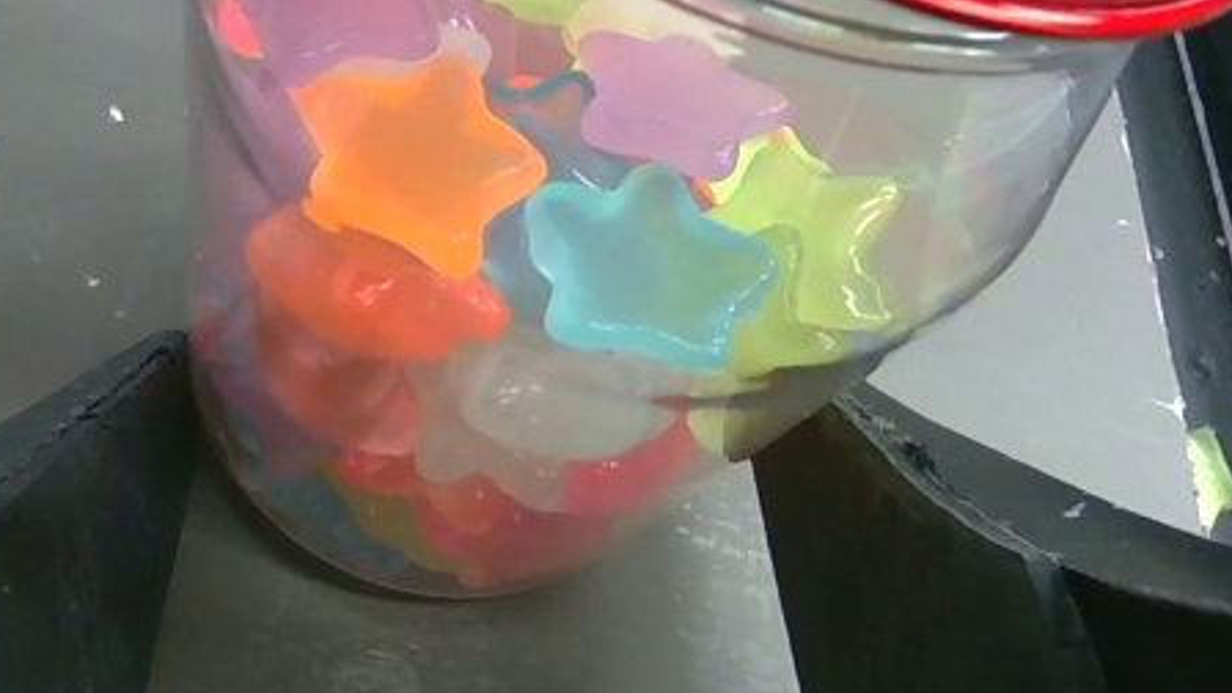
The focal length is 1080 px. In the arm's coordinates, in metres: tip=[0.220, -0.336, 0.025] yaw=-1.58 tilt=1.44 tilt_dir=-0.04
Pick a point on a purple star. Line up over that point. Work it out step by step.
Purple star: at (672, 103)
Spot straight below the gripper: (449, 401)
Gap right in the image: about 0.001 m
Gap up in the image: about -0.013 m, after correcting for the viewing angle (in raw pixels, the point is above the landing spot)
Image right, in the arm's axes = (cos(yaw), sin(yaw)) = (cos(-1.58), sin(-1.58)) = (-0.009, -1.000)
Image up, in the arm's axes = (-sin(yaw), cos(yaw)) = (1.000, -0.009)
Move = gap right * image right + gap up * image up = 0.001 * (-0.009, -1.000) + (-0.013) * (1.000, -0.009) = (-0.013, -0.001) m
Target = tip + move = (0.220, -0.336) + (-0.013, -0.001) = (0.207, -0.337) m
Distance to move = sqrt((-0.013)^2 + (-0.001)^2) = 0.013 m
Already lined up (within 0.02 m)? 0.013 < 0.02, so yes
